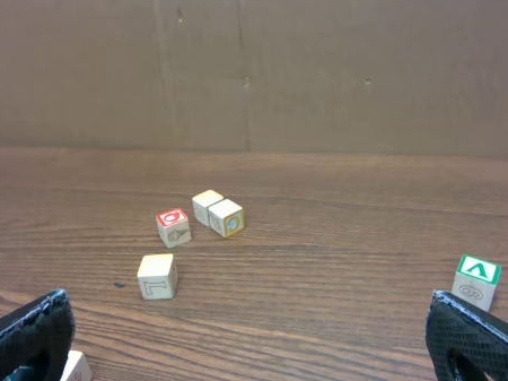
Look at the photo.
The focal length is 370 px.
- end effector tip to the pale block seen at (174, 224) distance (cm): 33
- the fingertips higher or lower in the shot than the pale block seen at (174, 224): lower
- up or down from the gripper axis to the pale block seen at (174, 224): down
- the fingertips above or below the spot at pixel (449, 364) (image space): above
